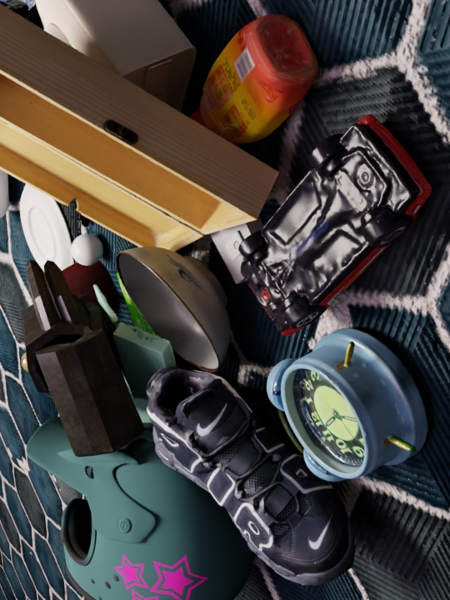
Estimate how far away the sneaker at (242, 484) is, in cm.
69.5
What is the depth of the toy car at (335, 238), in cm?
57.4
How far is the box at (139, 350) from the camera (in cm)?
89.2
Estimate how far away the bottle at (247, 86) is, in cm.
60.3
